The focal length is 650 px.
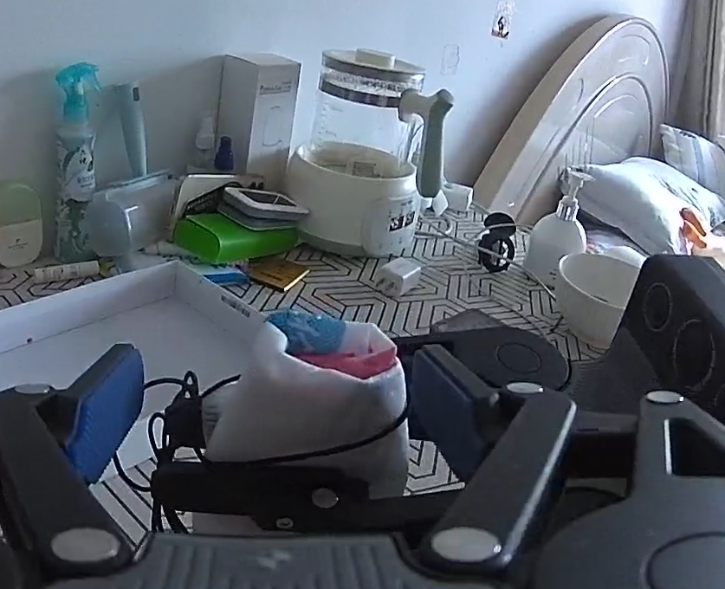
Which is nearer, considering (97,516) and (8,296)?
(97,516)

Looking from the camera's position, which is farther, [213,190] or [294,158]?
[294,158]

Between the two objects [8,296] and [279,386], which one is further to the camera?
[8,296]

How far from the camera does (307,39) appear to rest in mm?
833

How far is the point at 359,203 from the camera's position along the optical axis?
0.750m

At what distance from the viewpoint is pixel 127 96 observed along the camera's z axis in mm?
635

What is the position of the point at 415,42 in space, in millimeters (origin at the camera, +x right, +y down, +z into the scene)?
(97, -419, 1029)

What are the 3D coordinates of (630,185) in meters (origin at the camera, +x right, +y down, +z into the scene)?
(0.716, -0.265, 1.594)

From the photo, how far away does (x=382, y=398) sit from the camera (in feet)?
0.533

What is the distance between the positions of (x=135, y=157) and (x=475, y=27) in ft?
2.527

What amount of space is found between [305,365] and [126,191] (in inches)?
21.17

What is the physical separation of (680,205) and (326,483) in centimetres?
178.9

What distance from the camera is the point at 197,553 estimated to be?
60 millimetres

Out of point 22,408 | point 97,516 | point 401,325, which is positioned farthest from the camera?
point 401,325

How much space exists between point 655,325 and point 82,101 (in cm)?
57.7

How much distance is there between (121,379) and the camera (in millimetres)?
119

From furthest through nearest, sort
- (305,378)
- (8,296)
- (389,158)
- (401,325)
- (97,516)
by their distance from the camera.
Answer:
(389,158) > (401,325) > (8,296) > (305,378) > (97,516)

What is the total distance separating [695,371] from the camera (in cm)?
19.3

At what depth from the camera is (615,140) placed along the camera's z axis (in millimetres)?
1930

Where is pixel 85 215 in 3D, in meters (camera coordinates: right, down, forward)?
(-0.288, -0.079, 0.627)

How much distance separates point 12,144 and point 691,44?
2819mm

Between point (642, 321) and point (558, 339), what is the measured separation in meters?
0.495

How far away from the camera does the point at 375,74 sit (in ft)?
2.318
